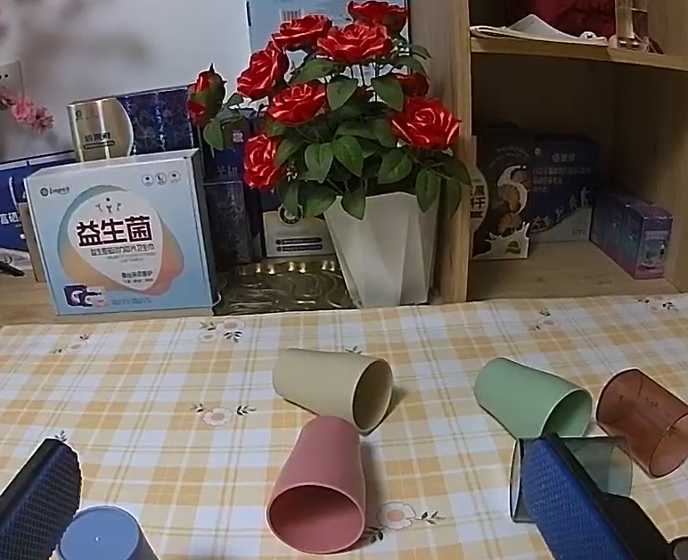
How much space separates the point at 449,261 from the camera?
745 mm

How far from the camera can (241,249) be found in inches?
37.12

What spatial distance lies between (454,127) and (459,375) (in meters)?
0.276

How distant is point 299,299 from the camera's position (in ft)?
2.738

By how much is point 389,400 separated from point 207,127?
1.348 ft

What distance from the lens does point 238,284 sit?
0.887 m

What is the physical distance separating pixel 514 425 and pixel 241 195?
603 mm

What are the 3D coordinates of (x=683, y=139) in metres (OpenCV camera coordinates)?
(0.558, -0.226, 0.752)

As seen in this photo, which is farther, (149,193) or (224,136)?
(149,193)

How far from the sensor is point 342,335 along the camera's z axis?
68.5 centimetres

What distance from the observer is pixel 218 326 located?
709 millimetres

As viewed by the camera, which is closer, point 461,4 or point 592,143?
point 461,4

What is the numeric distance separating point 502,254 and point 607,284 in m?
0.195

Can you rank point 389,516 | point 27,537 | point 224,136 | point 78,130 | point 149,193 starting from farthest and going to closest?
point 78,130, point 149,193, point 224,136, point 389,516, point 27,537

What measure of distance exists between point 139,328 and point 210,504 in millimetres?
354

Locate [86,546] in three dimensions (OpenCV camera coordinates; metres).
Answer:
(-0.143, 0.152, 0.260)

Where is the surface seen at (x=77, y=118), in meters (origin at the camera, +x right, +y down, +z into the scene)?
(-0.433, -0.268, 0.797)

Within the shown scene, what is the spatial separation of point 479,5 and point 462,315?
21.84 inches

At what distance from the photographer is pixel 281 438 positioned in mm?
505

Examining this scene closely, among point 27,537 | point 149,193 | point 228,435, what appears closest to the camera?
point 27,537

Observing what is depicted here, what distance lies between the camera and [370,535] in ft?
1.292

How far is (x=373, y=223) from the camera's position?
69.9 centimetres

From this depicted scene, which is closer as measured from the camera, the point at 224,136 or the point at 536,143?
the point at 224,136
